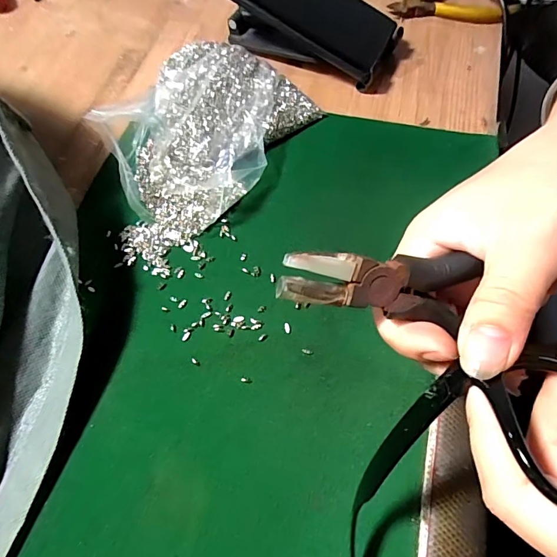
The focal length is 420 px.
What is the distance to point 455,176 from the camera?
31.8 cm

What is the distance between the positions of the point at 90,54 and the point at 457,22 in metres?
0.368

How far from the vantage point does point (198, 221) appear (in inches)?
12.49

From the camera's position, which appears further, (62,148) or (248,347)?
(62,148)

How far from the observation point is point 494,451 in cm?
12.6

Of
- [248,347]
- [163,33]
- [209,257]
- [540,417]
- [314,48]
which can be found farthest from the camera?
[163,33]

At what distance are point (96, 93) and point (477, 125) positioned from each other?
1.126 feet

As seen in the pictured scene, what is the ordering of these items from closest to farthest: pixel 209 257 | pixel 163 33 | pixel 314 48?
pixel 209 257 < pixel 314 48 < pixel 163 33

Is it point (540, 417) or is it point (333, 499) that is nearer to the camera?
point (540, 417)

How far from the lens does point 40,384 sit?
0.265 meters

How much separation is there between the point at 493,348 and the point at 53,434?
0.242 m

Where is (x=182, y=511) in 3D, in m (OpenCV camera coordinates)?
(-0.054, 0.131, 0.234)

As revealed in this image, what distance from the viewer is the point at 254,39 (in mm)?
400

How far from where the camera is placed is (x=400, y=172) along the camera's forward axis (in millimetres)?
329

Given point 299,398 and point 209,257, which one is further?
point 209,257

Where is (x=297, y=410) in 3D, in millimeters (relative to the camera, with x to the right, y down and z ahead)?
(11, 80, 255)

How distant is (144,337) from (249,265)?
0.285ft

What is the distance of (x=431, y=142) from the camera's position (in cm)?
34.5

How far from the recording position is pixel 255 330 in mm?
279

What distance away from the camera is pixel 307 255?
14.8cm

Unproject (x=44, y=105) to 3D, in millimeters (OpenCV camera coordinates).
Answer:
(-220, -163, 392)

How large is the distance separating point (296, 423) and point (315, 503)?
0.143 feet

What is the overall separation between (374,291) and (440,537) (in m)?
0.152
